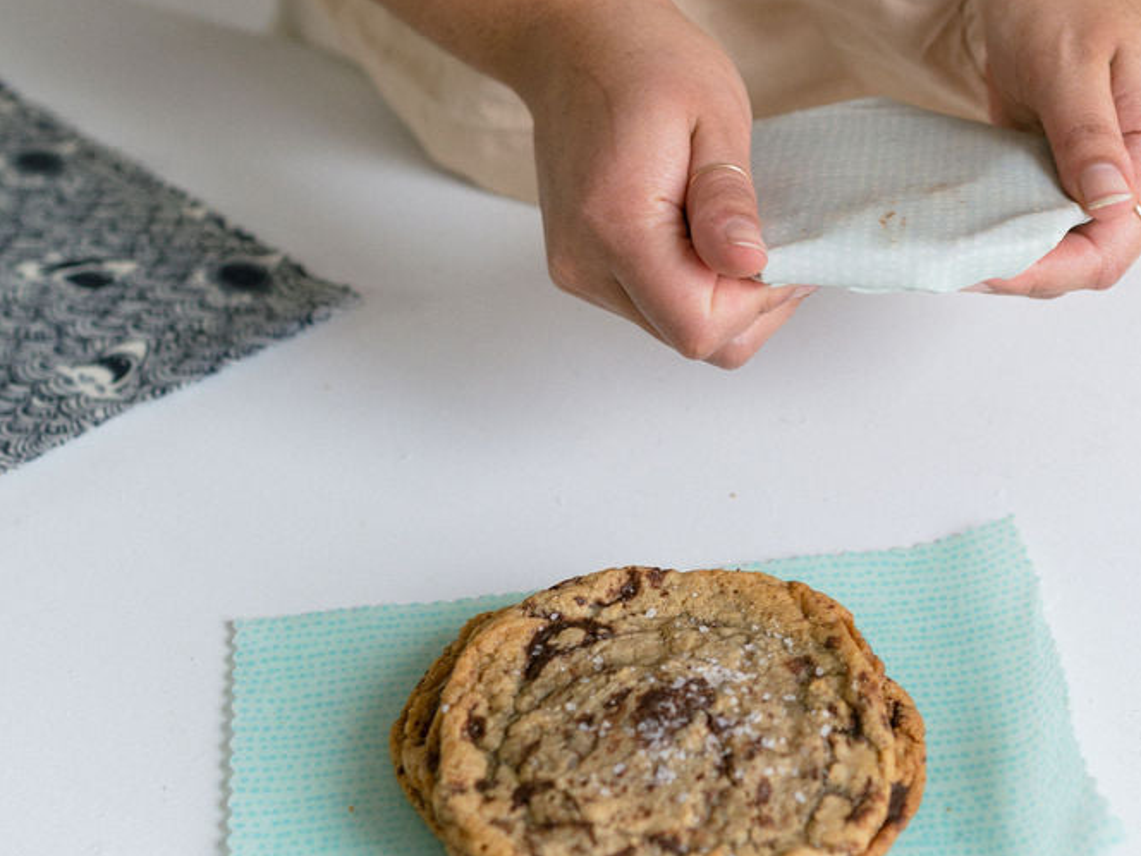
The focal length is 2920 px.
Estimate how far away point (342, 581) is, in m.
0.80
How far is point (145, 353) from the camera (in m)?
0.90
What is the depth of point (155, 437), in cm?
86.1
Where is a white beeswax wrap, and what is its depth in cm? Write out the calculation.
Position in the image: (904, 198)
Edge pixels: (756, 189), (1083, 214)
Apparent span = √((1083 − 756)² + (214 − 189)²) = 328 px
True span ≈ 9.1 cm
Depth = focal length × true span / apparent span = 2920 × 9.1 / 328 = 81.0 cm
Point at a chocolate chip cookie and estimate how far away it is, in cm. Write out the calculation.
Position in the image: (662, 757)
Edge pixels: (392, 746), (920, 764)
Apparent span = √((920 − 392)² + (764 − 746)²) = 528 px
True span ≈ 12.9 cm
Depth = focal length × true span / apparent span = 2920 × 12.9 / 528 = 71.3 cm
